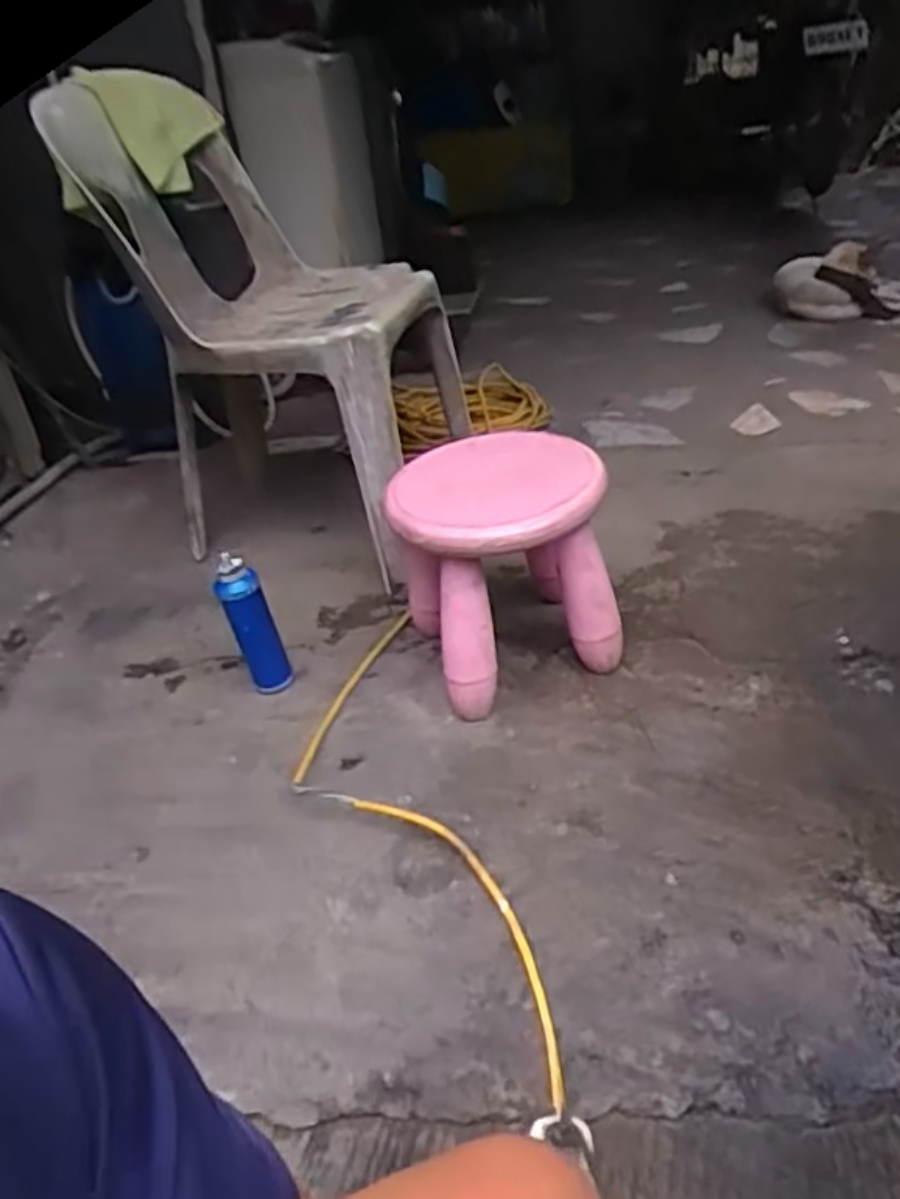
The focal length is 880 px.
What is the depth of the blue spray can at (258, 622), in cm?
128.7
